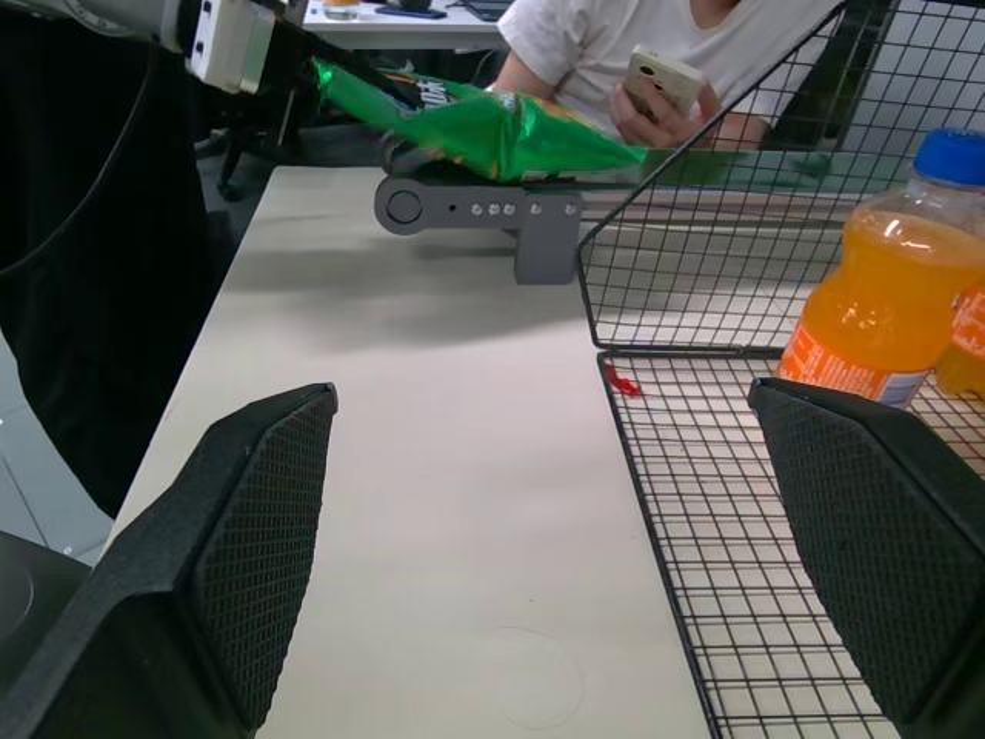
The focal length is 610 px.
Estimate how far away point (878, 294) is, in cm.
25.7
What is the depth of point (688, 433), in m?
0.325
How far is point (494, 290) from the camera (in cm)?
42.8
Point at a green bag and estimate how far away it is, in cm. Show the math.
Position in the image: (508, 137)
Endpoints: (336, 104), (641, 163)
Apparent span = √((641 - 336)² + (163 - 104)²) = 311 px
Real span ≈ 19.9 cm
Distance = focal length · real span / apparent span = 610 · 19.9 / 311 = 39.0 cm
